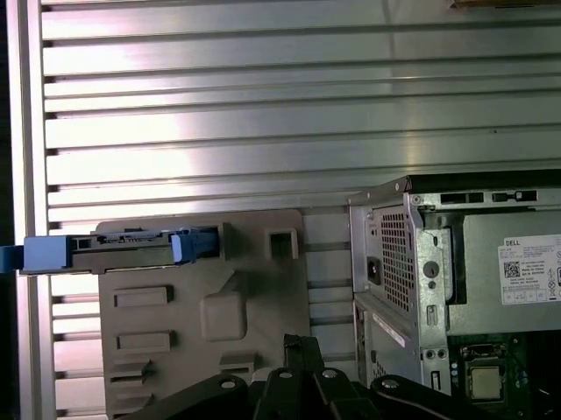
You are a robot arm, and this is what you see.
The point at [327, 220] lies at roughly 0.376 m from the camera.
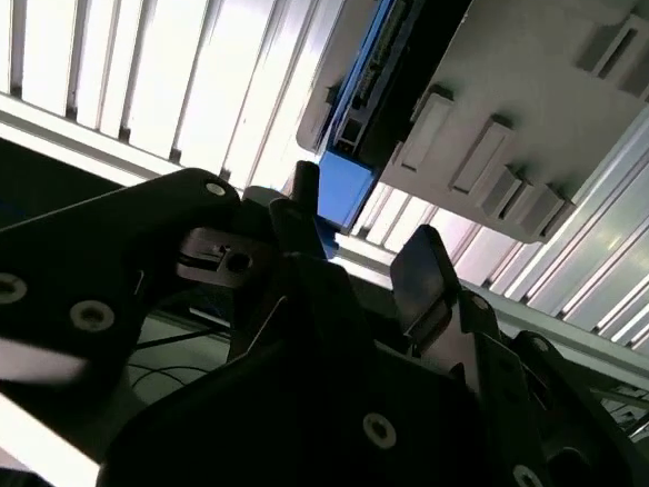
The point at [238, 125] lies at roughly 0.323 m from the camera.
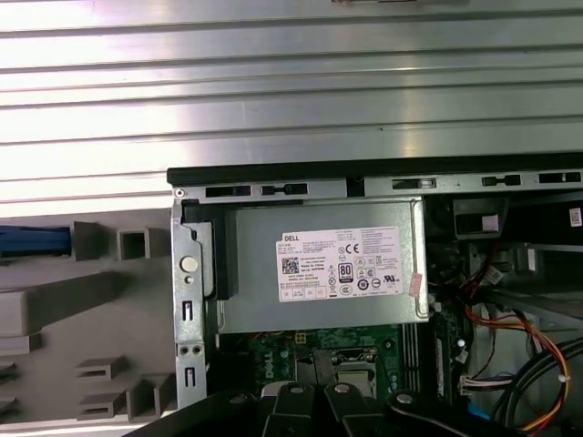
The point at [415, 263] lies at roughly 0.224 m from the camera.
